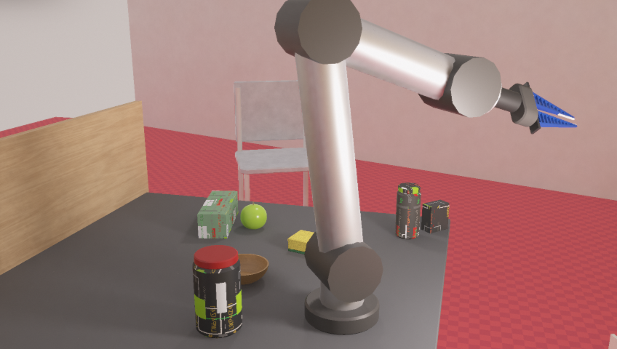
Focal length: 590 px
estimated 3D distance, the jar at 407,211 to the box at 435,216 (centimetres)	11
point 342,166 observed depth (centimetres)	101
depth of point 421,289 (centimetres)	125
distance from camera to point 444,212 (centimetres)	157
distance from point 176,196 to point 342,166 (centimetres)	98
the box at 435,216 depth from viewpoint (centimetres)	156
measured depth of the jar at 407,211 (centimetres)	150
